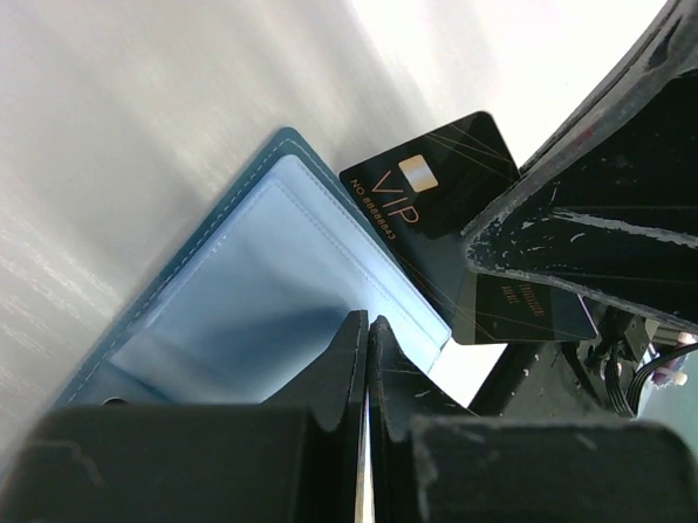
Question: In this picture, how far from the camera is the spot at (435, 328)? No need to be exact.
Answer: 17 centimeters

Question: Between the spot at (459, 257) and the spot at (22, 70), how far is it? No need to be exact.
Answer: 12 centimeters

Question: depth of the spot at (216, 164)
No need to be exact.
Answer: 13 centimeters

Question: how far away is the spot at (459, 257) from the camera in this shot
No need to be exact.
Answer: 14 centimeters

